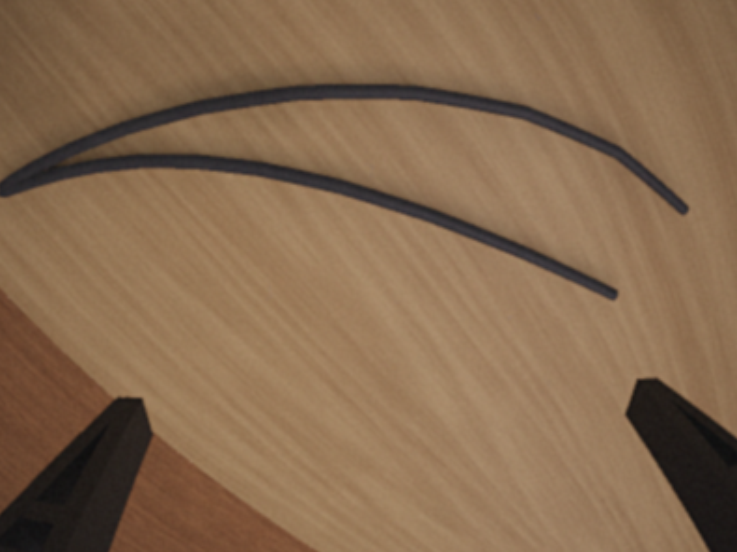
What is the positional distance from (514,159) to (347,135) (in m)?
0.074

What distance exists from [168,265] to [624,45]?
0.235 metres

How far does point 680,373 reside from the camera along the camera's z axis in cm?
27.0

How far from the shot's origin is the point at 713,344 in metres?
0.264

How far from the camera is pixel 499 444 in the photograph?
27.6 centimetres

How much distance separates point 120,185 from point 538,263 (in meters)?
0.194

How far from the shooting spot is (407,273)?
0.225 meters

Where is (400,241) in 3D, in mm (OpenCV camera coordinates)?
(14, -15, 219)

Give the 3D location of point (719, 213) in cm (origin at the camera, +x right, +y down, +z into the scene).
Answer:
(19.8, -3.7, 22.7)

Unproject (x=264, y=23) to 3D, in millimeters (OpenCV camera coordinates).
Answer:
(-40, -102, 176)

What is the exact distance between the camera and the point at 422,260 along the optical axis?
0.223m

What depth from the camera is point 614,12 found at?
18.3 cm

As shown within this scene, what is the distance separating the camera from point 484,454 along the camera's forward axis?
0.911 ft

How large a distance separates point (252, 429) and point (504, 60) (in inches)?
8.80

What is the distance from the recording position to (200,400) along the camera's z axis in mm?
244

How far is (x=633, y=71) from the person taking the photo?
19.4 centimetres
